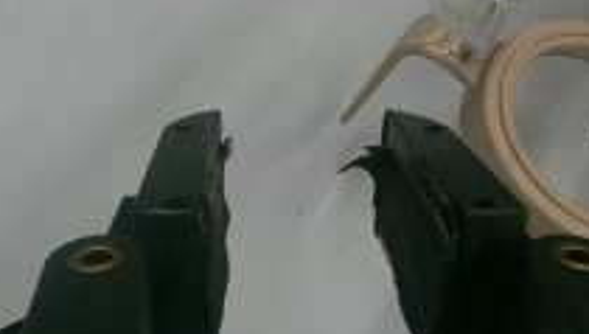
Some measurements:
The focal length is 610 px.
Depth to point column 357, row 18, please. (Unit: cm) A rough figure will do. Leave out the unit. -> 31
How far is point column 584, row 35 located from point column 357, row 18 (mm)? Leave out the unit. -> 126
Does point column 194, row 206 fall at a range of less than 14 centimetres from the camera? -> yes
